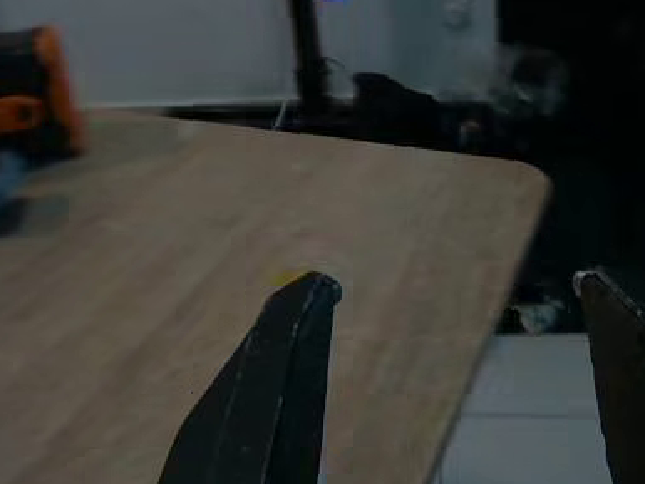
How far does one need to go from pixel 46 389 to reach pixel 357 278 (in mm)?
150

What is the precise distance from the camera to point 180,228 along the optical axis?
42.2 centimetres

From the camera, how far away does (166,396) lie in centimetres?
30.5

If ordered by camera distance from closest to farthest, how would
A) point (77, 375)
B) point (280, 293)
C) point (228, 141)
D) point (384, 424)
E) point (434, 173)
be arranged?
point (280, 293)
point (384, 424)
point (77, 375)
point (434, 173)
point (228, 141)

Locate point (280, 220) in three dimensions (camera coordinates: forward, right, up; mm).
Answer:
(412, -24, 13)

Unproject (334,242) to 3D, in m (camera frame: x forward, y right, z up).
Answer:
(0.383, 0.007, 0.000)

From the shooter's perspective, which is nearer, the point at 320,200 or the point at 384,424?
the point at 384,424

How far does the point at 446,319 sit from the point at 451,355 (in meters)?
0.024

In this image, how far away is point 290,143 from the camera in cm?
49.9

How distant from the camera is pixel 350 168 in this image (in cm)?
45.3

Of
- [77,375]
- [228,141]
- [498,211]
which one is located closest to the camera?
[77,375]

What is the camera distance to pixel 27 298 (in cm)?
38.5

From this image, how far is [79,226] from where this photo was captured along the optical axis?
0.441 m

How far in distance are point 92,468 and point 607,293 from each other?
239mm

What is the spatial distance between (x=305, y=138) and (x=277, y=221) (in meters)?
0.111

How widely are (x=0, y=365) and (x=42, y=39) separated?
231mm

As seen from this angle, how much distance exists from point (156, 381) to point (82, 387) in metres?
0.033

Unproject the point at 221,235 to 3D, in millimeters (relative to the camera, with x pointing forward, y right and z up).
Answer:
(407, -57, 4)

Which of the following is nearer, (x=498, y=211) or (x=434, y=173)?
(x=498, y=211)

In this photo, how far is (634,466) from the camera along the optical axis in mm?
82

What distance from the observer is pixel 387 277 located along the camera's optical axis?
0.348 m

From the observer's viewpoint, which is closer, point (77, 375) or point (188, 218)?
point (77, 375)

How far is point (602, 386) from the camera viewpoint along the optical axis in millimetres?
95
